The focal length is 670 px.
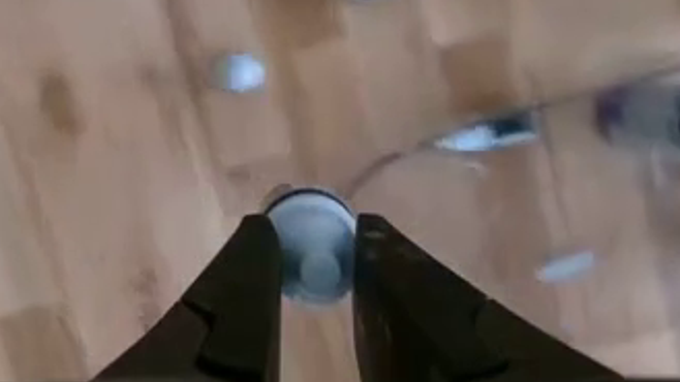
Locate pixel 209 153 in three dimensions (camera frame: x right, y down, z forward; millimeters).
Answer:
(-69, -20, 351)

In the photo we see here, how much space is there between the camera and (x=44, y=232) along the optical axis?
1.137ft

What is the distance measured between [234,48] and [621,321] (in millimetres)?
263

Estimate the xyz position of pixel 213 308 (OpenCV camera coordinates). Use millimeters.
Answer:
(-14, 13, 74)

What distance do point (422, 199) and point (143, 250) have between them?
15.3cm

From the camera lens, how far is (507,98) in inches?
14.55

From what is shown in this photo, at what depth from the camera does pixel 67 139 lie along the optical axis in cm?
33.5

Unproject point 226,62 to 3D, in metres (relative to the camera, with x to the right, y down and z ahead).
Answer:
(-0.055, -0.061, 0.313)

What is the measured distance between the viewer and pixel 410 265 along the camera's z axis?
0.088 m

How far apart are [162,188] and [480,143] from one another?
0.167 meters

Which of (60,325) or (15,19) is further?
(60,325)

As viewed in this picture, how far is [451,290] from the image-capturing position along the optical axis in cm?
8.1

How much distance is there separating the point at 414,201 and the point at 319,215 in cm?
26.0

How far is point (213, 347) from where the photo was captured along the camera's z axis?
2.56 inches

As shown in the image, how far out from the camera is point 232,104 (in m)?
0.346

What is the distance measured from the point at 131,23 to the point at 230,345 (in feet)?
0.972

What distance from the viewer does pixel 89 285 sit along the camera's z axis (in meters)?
0.357

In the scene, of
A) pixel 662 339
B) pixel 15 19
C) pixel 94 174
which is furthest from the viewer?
pixel 662 339

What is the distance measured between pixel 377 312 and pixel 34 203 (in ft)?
1.007

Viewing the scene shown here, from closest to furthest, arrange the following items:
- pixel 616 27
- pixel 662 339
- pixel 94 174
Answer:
pixel 94 174
pixel 616 27
pixel 662 339

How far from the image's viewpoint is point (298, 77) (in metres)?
0.349

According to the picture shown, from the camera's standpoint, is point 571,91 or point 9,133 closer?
point 9,133

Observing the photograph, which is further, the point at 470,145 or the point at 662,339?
the point at 662,339
